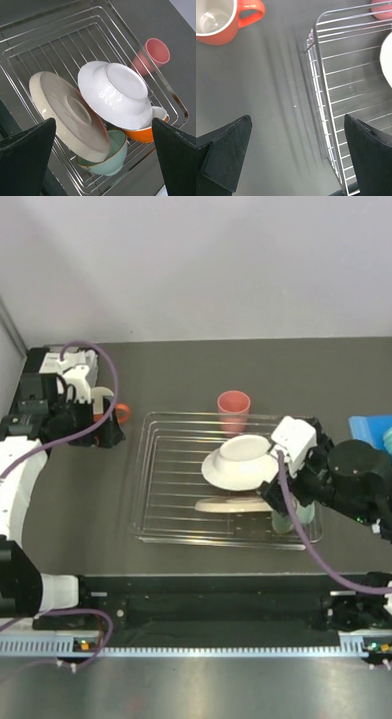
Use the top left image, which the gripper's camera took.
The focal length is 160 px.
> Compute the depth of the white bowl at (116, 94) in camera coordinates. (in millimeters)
Around 325 mm
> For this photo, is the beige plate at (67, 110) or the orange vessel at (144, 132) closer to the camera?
The beige plate
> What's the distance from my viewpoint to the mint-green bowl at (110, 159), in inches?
Around 11 in
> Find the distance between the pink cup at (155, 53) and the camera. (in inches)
Around 18 in
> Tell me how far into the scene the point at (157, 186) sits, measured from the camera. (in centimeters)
Around 43 cm
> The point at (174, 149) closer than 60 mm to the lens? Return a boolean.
False
